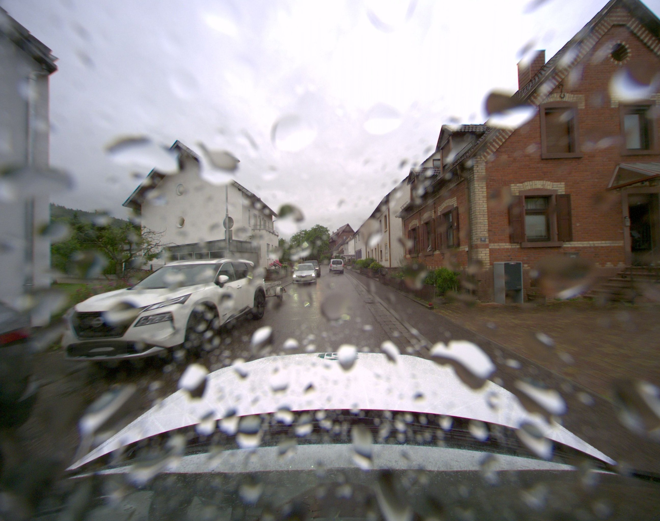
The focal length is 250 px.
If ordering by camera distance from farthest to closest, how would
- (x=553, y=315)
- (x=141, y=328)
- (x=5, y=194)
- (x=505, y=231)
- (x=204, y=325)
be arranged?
1. (x=505, y=231)
2. (x=553, y=315)
3. (x=5, y=194)
4. (x=204, y=325)
5. (x=141, y=328)

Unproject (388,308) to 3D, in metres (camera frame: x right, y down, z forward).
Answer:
(1.68, 1.52, 7.63)

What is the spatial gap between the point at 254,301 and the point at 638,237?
1495cm

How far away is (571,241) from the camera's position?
813cm

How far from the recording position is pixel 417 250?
46.3ft

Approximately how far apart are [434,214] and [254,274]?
345 inches

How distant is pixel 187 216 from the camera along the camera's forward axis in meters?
22.1

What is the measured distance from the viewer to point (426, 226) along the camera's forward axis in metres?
13.0

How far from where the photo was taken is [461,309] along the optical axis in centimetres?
713

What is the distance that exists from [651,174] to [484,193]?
13.8 ft

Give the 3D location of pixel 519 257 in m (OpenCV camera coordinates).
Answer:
(6.09, -0.04, 8.12)

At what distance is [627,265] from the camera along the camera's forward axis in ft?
26.5

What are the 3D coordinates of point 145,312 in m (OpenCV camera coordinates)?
(-2.61, 0.74, 3.41)

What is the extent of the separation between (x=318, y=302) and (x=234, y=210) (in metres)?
15.2

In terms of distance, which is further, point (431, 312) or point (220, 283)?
point (431, 312)

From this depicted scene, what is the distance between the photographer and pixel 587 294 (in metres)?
8.03

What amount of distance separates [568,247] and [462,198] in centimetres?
363

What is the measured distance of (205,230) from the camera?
2149 cm

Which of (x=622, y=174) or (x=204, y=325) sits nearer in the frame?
(x=204, y=325)

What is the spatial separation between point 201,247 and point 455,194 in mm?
17224

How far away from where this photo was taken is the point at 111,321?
10.8 ft

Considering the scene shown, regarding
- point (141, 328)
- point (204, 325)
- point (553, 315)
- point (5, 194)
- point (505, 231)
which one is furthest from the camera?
point (505, 231)

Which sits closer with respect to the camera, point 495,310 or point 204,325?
point 204,325
